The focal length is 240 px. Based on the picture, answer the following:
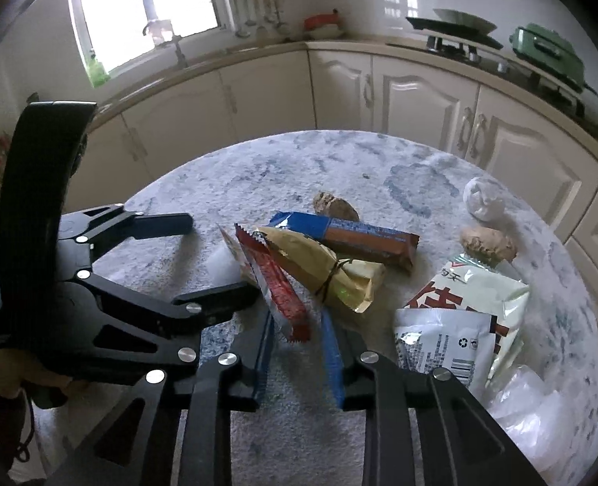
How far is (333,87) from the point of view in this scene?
35.36 inches

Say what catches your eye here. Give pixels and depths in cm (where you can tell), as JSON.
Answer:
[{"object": "cup", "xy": [222, 263], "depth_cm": 15.8}, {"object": "red wrapper", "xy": [277, 286], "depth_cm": 11.4}, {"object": "white-green packet", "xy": [469, 290], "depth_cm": 10.6}, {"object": "gold wrapper", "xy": [324, 267], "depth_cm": 12.4}, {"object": "clear plastic bag", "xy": [536, 404]}, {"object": "blue-brown bar wrapper", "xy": [360, 235], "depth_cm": 14.8}]

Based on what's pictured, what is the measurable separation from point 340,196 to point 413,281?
9.3 centimetres

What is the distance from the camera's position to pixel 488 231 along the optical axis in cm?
13.2

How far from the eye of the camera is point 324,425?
9.4 centimetres

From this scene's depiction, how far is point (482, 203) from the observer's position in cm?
14.8

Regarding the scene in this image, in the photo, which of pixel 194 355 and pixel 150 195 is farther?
pixel 150 195

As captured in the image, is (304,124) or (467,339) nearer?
(467,339)

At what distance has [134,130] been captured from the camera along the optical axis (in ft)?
2.345

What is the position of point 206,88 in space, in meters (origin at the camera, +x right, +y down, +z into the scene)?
(-0.366, -0.626, 0.781)

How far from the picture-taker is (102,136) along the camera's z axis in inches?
25.26

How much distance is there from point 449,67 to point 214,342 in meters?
0.771

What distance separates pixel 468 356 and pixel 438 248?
8.8cm

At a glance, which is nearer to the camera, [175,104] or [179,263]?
[179,263]

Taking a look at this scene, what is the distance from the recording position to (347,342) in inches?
3.51

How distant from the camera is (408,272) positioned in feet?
0.469

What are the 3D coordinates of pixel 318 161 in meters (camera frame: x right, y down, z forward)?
(0.020, -0.082, 0.235)

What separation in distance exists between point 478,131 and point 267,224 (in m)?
0.665
